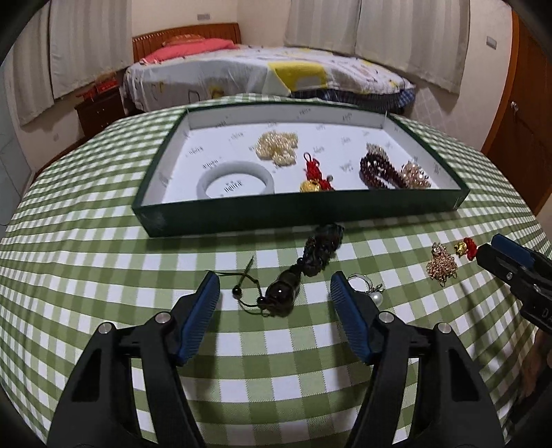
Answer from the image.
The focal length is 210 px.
Q1. What's the distance between the spot at column 94, row 240 and the spot at column 292, row 164?
(A) 14.4 in
(B) 8.6 in
(C) 24.1 in
A1. B

Q2. Find the depth of the spot at column 183, row 208.
(A) 2.7 in
(B) 5.2 in
A2. B

Q3. which of the spot at column 430, row 331 and the spot at column 94, row 240 does the camera see from farther away
(A) the spot at column 430, row 331
(B) the spot at column 94, row 240
A3. B

Q4. i need the depth for the spot at column 442, row 209
(A) 7.2 in
(B) 12.8 in
A4. A

